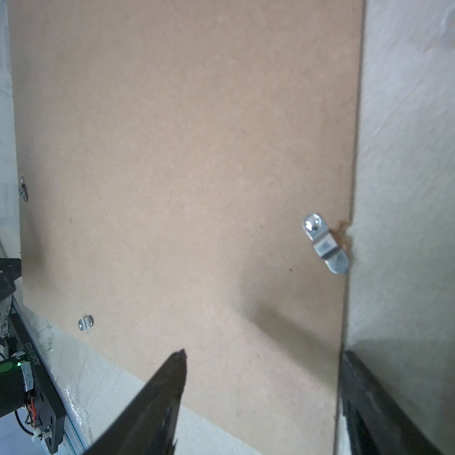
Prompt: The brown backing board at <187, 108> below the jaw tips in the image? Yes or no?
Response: No.

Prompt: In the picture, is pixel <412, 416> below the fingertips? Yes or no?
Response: Yes.

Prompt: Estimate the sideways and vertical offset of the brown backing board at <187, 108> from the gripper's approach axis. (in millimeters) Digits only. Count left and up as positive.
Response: [+34, +79]

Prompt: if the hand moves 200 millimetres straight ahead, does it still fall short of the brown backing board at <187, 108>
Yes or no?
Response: No.

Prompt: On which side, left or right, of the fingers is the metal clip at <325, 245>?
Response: right

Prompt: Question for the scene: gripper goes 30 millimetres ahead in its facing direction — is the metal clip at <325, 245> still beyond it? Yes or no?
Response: No.

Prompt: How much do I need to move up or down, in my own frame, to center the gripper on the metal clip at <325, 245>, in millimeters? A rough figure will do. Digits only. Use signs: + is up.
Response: +39

